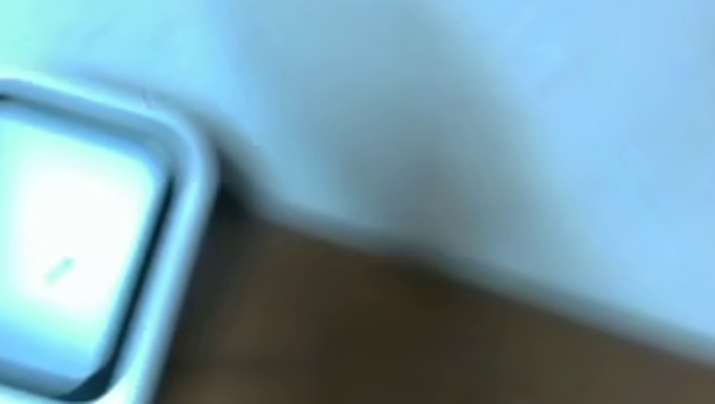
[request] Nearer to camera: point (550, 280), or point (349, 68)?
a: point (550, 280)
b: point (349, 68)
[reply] b: point (349, 68)
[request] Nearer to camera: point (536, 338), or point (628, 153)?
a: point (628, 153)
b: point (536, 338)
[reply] a: point (628, 153)
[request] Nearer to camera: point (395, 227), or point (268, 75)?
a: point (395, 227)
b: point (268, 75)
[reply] b: point (268, 75)
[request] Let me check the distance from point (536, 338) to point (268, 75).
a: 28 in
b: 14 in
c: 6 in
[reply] c: 6 in
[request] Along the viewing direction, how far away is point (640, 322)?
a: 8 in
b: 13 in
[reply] b: 13 in
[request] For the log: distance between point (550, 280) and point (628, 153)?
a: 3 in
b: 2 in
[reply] a: 3 in
